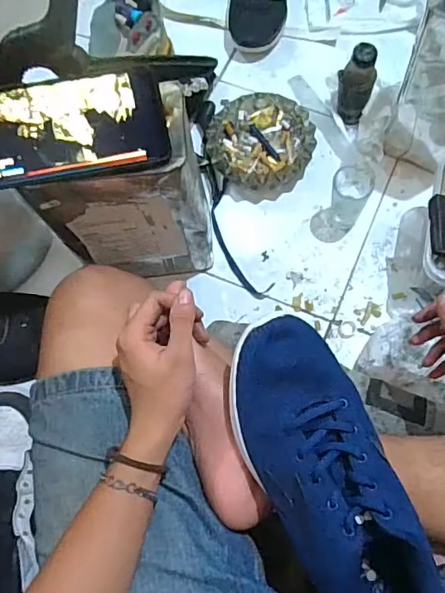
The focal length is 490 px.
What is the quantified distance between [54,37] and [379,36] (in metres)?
0.576

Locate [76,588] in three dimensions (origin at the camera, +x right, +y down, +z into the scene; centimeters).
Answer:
(-10.5, 21.1, 36.2)

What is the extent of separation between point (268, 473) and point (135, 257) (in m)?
0.324

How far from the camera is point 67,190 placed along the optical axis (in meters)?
0.480

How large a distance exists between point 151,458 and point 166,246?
274 millimetres

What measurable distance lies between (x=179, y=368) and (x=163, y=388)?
0.83 inches

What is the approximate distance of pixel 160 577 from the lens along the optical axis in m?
0.408

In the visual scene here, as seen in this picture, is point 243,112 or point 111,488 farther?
point 243,112

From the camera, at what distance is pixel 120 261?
0.627m

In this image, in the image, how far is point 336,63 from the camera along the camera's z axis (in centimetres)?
75.6

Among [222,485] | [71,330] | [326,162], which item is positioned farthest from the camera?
[326,162]

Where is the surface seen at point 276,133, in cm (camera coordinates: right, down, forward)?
(7.7, -22.9, 69.5)

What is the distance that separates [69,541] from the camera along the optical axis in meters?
0.379

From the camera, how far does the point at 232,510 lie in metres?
0.433

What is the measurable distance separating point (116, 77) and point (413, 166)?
0.445m

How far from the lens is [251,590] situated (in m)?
0.421

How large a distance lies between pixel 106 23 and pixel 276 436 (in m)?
0.551

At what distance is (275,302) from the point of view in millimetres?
639

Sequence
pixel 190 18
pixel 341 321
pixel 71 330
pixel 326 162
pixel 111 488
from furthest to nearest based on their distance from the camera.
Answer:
pixel 190 18, pixel 326 162, pixel 341 321, pixel 71 330, pixel 111 488

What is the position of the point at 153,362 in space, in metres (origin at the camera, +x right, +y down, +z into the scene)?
(-0.057, 0.056, 0.420)

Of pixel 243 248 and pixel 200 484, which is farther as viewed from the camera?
pixel 243 248

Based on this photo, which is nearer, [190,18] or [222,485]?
[222,485]

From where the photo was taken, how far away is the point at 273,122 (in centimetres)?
69.9
